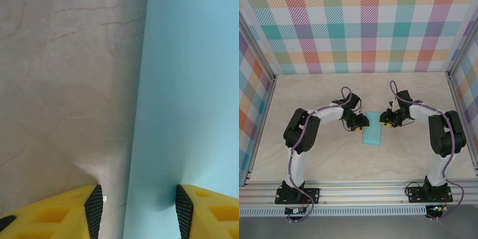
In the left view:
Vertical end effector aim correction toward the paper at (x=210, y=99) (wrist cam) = up
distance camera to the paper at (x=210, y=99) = 0.103 m
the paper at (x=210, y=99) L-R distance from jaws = right: 0.038 m
